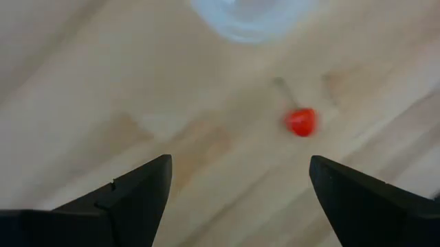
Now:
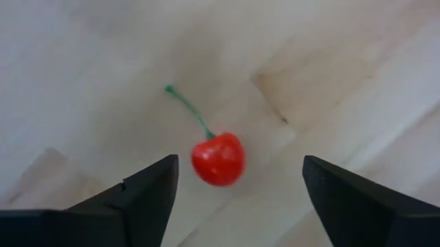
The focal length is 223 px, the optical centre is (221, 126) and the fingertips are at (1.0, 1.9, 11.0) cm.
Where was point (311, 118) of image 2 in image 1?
[349, 103]
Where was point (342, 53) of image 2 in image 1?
[373, 67]
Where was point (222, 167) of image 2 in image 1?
[304, 126]
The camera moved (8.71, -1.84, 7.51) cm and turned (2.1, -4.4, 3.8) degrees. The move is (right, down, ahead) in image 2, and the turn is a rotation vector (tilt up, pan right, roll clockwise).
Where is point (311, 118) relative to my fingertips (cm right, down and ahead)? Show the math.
In image 1: (349, 103)
Lens distortion: small
Corrected for the turn = (349, 103) rotated by (-2.1, 4.4, -3.8) degrees = (371, 101)
Disparity in x = 371 - 311 = 60 px
Pixels from centre = 371 - 221 = 150 px
Depth = (focal length · move right - pixels from centre · move ahead) / disparity = (223 · 8.71 - 150 · 7.51) / 60 = (1942.33 - 1126.5) / 60 = 815.83 / 60 = 13.6 cm
Right of the camera = (x - centre x) · depth / focal length = (311 - 221) · 13.6 / 223 = 5.5 cm
Down from the camera = (y - centre y) · depth / focal length = (118 - 126) · 13.6 / 223 = -0.5 cm
Offset = (right, down, depth) - fingertips = (5.5, -0.5, 13.6) - (1.0, 1.9, 11.0) = (4.5, -2.4, 2.6) cm
Is that point where the fingertips would close? no
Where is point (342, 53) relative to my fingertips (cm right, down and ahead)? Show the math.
In image 1: (373, 67)
Lens distortion: small
Corrected for the turn = (373, 67) rotated by (-2.1, 4.4, -3.8) degrees = (393, 62)
Disparity in x = 393 - 342 = 51 px
Pixels from centre = 393 - 221 = 172 px
Depth = (focal length · move right - pixels from centre · move ahead) / disparity = (223 · 8.71 - 172 · 7.51) / 51 = (1942.33 - 1291.72) / 51 = 650.61 / 51 = 12.8 cm
Right of the camera = (x - centre x) · depth / focal length = (342 - 221) · 12.8 / 223 = 6.9 cm
Down from the camera = (y - centre y) · depth / focal length = (53 - 126) · 12.8 / 223 = -4.2 cm
Offset = (right, down, depth) - fingertips = (6.9, -4.2, 12.8) - (1.0, 1.9, 11.0) = (5.9, -6.1, 1.8) cm
Is that point where the fingertips would close? no
